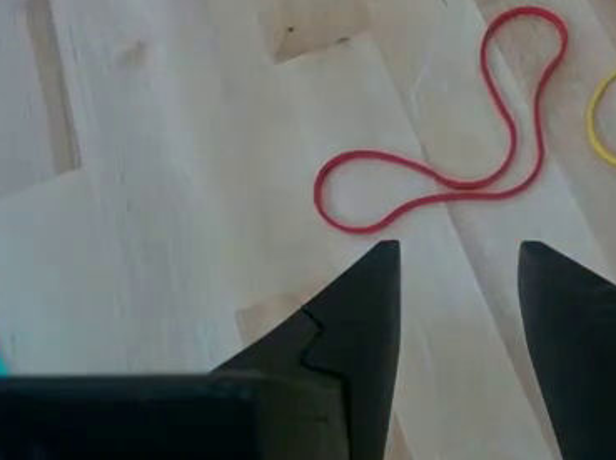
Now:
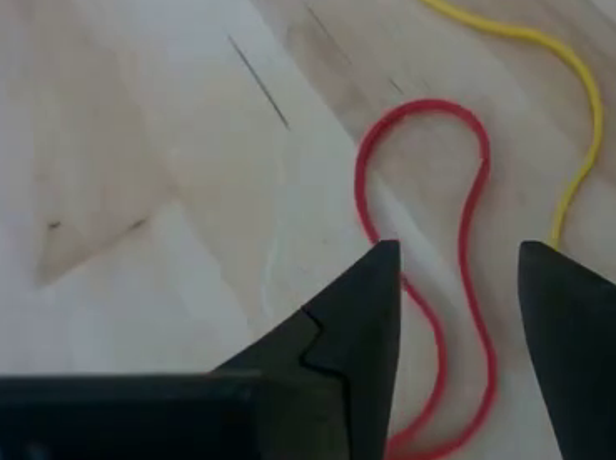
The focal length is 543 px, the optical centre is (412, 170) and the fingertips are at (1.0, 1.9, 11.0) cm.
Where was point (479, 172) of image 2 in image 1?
[557, 57]
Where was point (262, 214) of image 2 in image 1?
[421, 52]
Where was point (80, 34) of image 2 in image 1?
out of view
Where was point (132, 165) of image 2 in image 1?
[344, 5]
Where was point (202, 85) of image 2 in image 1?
out of view
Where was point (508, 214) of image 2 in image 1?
[569, 84]
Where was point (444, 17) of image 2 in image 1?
out of view
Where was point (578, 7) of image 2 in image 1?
out of view
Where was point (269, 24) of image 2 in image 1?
out of view
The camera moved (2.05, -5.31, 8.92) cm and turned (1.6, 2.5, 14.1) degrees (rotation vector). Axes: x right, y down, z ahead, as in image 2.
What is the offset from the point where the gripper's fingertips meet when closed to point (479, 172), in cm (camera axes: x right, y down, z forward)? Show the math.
Same point in image 1: (557, 57)
Lens distortion: small
With the camera's turn undone = (557, 57) rotated by (-1.6, -2.5, -14.1) degrees = (502, 45)
Parallax in y = 45 - 172 = -127 px
Pixels from centre = 45 - 170 = -125 px
Depth = (focal length · move down - pixels from centre · move ahead) / parallax = (543 · (-5.31) - (-125) · 8.92) / (-127) = (-2883.33 - (-1115)) / (-127) = -1768.33 / (-127) = 13.9 cm
Right of the camera = (x - centre x) · depth / focal length = (479 - 412) · 13.9 / 543 = 1.7 cm
Down from the camera = (y - centre y) · depth / focal length = (172 - 170) · 13.9 / 543 = 0.1 cm
From the fingertips = (right, down, depth) - fingertips = (1.7, 0.1, 13.9) - (1.0, 1.9, 11.0) = (0.7, -1.8, 2.9) cm
Is that point where the fingertips would close? no
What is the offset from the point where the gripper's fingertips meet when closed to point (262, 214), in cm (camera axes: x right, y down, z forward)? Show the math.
Same point in image 1: (421, 52)
Lens distortion: small
With the camera's turn undone = (421, 52) rotated by (-1.6, -2.5, -14.1) degrees = (371, 72)
Parallax in y = 72 - 214 = -142 px
Pixels from centre = 72 - 170 = -98 px
Depth = (focal length · move down - pixels from centre · move ahead) / parallax = (543 · (-5.31) - (-98) · 8.92) / (-142) = (-2883.33 - (-874.16)) / (-142) = -2009.17 / (-142) = 14.1 cm
Right of the camera = (x - centre x) · depth / focal length = (262 - 412) · 14.1 / 543 = -3.9 cm
Down from the camera = (y - centre y) · depth / focal length = (214 - 170) · 14.1 / 543 = 1.1 cm
From the fingertips = (right, down, depth) - fingertips = (-3.9, 1.1, 14.1) - (1.0, 1.9, 11.0) = (-4.9, -0.8, 3.1) cm
Is that point where the fingertips would close? no
